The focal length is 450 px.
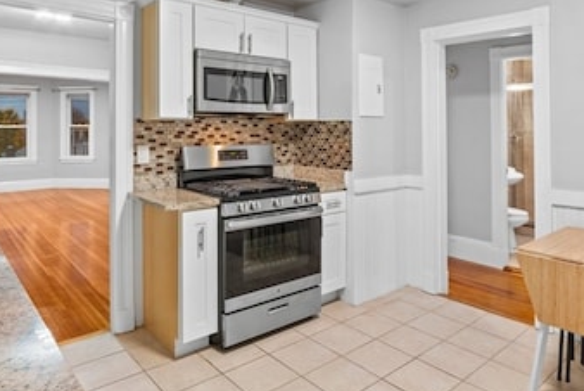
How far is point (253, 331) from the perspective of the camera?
2.98 m

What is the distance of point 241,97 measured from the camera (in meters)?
3.19

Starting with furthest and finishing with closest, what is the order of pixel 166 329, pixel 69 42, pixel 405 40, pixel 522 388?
pixel 69 42 > pixel 405 40 > pixel 166 329 > pixel 522 388

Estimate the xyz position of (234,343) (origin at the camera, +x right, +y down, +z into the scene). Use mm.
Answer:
(-335, 861, 2923)

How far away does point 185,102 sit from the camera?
297cm

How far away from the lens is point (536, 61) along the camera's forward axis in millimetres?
2835

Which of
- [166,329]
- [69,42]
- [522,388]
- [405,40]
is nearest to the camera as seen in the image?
[522,388]

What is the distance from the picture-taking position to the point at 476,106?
14.0ft

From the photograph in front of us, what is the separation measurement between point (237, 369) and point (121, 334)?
2.96ft

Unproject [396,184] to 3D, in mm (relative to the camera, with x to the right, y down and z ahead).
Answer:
(865, -111, 3699)

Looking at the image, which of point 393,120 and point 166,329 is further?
point 393,120

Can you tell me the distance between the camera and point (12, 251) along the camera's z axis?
16.8ft

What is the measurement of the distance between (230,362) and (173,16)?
2122 mm

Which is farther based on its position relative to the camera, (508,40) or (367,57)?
(508,40)

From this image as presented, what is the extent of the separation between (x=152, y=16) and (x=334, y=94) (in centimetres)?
142

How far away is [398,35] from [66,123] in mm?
7836

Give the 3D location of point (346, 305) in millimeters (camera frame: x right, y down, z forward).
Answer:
(422, 795, 3544)

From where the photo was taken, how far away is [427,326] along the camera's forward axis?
3165 millimetres

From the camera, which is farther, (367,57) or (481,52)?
(481,52)

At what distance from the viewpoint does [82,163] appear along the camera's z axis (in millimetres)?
9493

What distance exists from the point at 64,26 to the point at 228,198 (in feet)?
16.9

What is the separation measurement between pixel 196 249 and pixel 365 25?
2052 millimetres

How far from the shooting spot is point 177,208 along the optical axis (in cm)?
265
